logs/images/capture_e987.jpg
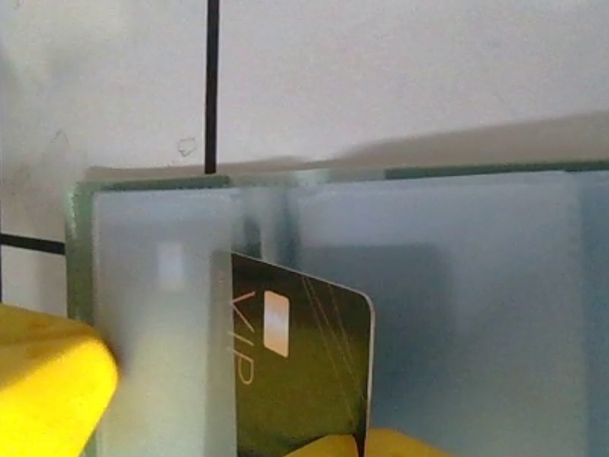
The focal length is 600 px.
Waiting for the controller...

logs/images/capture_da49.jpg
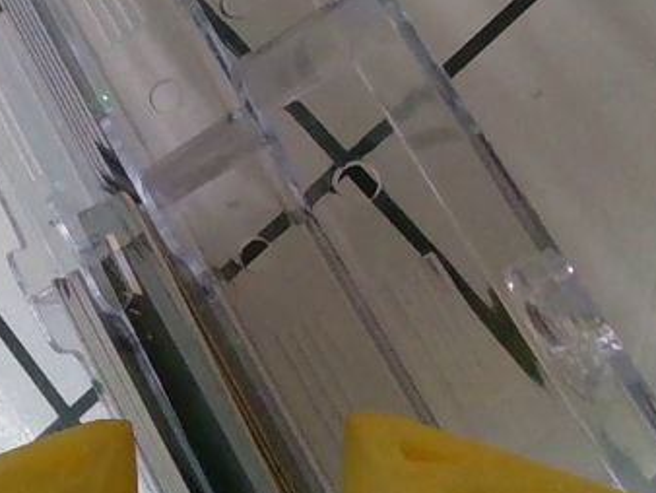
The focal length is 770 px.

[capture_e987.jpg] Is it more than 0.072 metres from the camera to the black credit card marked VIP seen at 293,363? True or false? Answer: true
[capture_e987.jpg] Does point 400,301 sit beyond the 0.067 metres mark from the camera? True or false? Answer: true
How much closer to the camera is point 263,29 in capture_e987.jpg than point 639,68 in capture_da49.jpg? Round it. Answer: 0.05 metres
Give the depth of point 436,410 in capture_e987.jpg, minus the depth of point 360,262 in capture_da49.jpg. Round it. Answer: -0.09 metres
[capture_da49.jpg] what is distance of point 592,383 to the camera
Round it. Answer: ~0.19 metres
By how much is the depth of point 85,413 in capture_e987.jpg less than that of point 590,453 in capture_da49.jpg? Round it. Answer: 0.05 metres
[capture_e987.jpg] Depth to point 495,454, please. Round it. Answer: ~0.09 metres
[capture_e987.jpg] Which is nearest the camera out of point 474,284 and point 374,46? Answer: point 474,284
